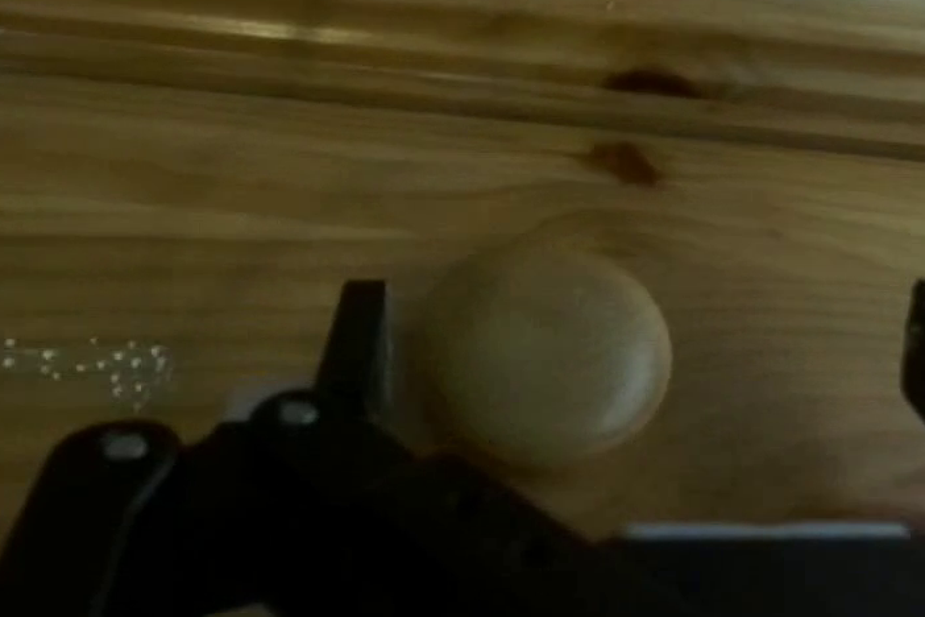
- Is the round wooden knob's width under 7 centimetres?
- yep
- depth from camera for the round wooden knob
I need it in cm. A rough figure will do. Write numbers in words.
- seventeen centimetres
